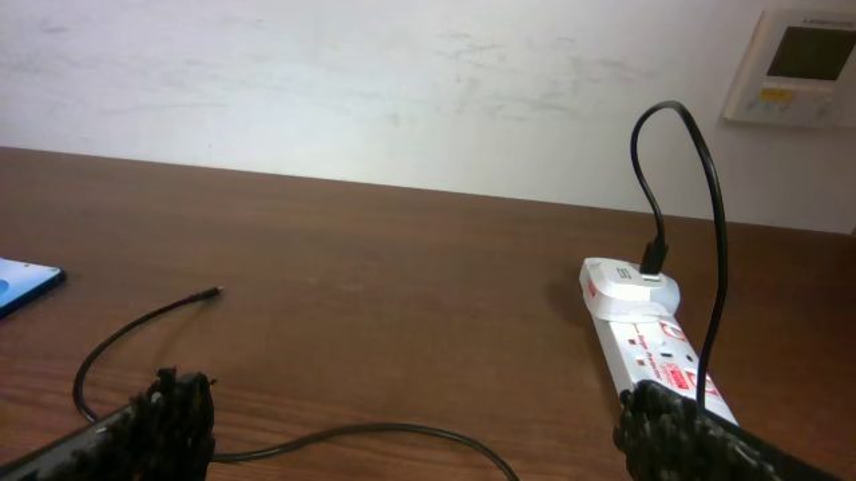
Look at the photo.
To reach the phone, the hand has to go left.
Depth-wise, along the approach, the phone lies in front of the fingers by 25 cm.
